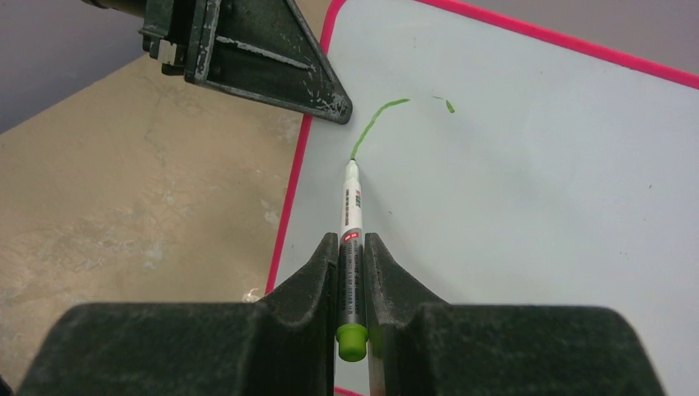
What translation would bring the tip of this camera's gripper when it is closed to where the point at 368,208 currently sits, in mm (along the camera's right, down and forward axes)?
(10, -12, 85)

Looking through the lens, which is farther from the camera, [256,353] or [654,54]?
[654,54]

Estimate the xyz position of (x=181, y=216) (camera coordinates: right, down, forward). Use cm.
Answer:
(-18.6, 1.3, 37.9)

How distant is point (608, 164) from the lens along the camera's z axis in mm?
204

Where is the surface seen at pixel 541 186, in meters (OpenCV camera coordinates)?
(0.111, -0.011, 0.214)

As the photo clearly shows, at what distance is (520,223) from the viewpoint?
224 mm

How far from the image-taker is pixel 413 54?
0.195m

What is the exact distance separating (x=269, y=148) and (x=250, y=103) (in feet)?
0.238

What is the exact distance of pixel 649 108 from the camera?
189 mm

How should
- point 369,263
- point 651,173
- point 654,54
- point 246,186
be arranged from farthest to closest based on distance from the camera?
point 654,54 > point 246,186 > point 651,173 > point 369,263

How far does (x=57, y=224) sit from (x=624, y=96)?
48.5 centimetres

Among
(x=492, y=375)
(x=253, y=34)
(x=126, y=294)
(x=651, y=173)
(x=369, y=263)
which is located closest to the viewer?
(x=492, y=375)

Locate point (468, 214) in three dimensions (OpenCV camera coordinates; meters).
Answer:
(0.071, 0.006, 0.227)

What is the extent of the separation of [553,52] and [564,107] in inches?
1.19

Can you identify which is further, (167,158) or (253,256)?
(167,158)

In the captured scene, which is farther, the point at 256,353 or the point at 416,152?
the point at 416,152

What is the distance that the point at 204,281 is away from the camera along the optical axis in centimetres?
35.4

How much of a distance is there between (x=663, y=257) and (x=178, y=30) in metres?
0.301

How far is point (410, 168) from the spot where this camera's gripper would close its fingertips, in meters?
0.087

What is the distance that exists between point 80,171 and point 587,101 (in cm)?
47.0

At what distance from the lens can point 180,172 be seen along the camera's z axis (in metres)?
0.401

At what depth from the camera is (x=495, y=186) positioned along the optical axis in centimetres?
21.8

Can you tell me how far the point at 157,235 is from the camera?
368 mm

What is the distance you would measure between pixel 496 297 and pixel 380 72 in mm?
168

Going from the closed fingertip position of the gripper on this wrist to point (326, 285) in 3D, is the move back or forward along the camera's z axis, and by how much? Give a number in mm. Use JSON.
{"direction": "back", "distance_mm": 58}

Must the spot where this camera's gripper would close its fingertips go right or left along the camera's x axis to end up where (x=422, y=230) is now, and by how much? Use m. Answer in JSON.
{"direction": "right", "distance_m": 0.045}

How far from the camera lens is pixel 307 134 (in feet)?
0.722
